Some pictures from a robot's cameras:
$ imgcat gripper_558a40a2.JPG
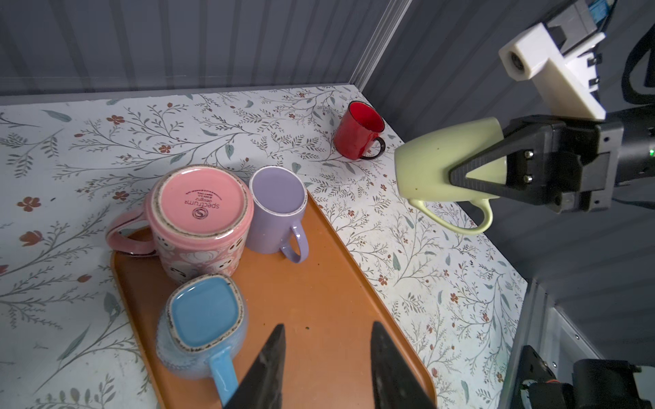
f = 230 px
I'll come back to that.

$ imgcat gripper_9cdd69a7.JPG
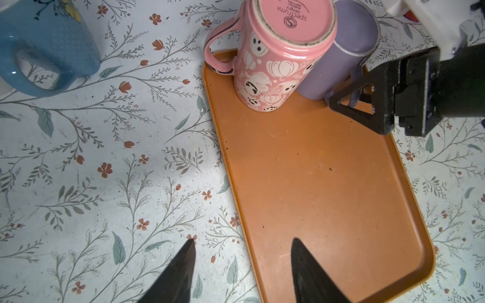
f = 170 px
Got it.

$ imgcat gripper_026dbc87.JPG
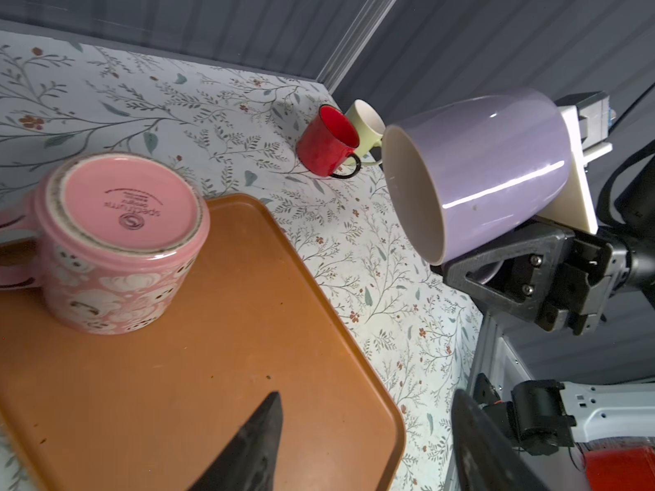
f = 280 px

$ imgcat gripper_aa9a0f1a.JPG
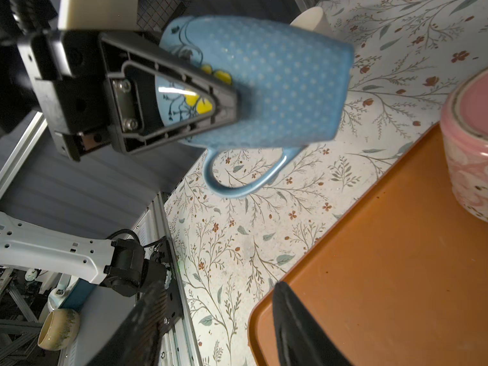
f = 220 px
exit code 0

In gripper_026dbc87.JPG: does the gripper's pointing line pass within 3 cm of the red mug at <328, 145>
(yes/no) No
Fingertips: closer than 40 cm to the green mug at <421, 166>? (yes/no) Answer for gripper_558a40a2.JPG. Yes
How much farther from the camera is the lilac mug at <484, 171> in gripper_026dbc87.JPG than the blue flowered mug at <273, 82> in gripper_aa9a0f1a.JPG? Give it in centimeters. 2.8 cm
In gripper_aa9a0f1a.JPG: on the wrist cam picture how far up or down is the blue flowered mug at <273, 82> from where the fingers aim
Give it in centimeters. Up by 7.5 cm
